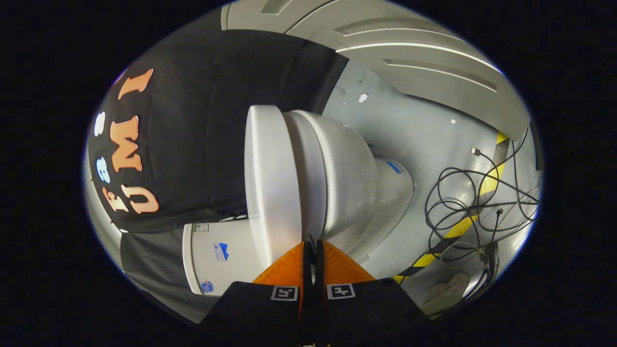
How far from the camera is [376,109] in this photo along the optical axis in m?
0.522

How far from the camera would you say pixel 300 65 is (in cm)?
65.4

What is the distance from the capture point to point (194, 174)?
2.805 ft

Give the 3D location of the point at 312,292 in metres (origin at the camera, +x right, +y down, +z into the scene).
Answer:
(0.000, 0.074, 0.068)

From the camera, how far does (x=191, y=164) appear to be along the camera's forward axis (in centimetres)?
78.3

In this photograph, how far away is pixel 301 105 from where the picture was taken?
89.4 cm

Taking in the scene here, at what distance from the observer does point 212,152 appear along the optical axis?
2.709 feet

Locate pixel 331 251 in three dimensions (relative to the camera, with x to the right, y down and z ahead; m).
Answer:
(0.016, 0.068, 0.117)

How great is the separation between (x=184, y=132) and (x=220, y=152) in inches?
11.32

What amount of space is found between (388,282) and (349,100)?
0.785m

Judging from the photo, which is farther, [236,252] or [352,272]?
[236,252]

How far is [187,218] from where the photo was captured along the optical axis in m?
0.944

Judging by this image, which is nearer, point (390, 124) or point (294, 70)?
point (390, 124)

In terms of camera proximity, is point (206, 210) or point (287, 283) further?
point (206, 210)

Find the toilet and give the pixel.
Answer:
(308, 178)

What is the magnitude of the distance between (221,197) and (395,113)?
131.8cm

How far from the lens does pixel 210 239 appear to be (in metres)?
0.462

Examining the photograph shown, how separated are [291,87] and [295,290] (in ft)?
3.205
